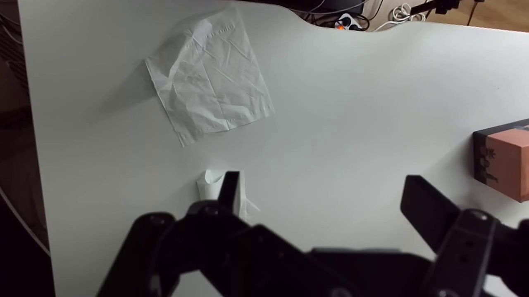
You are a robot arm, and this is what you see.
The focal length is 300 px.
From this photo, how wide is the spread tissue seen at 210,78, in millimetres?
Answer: 206
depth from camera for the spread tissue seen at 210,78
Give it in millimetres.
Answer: 597
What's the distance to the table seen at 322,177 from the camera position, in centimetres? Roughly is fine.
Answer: 68
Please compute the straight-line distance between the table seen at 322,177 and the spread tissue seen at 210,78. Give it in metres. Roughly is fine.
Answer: 0.32
